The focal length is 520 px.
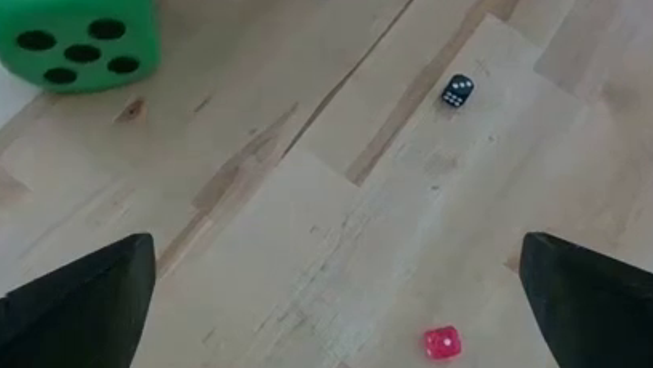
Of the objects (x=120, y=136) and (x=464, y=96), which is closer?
(x=120, y=136)

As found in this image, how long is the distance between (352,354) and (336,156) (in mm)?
105

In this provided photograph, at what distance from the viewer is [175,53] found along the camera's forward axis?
30.1cm

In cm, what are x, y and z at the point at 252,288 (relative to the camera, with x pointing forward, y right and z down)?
(26.3, -3.8, 5.3)

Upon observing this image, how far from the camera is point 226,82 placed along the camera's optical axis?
0.299m

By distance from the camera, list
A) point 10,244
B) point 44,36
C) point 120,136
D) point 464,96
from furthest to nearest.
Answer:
1. point 464,96
2. point 120,136
3. point 10,244
4. point 44,36

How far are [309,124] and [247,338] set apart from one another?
0.122 metres

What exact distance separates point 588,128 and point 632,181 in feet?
0.130

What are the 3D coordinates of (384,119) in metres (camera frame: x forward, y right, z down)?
(0.306, 0.034, -0.038)

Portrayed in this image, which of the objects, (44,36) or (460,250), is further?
(460,250)

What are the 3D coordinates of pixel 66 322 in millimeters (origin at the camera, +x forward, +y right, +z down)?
(71, -37, 20)

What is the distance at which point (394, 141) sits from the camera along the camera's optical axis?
0.991 feet

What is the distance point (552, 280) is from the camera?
100mm

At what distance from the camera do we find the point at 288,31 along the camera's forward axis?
12.47 inches

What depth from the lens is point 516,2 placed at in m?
0.350

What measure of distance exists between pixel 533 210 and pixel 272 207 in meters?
0.147

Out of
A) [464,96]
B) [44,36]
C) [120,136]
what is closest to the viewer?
[44,36]

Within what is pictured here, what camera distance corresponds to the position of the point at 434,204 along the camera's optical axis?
0.293 metres

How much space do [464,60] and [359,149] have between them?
9.5 centimetres

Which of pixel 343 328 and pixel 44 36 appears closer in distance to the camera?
pixel 44 36

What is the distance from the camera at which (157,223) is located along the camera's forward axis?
10.48 inches

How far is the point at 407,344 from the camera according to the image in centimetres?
26.6

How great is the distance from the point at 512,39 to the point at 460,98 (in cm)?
6.9
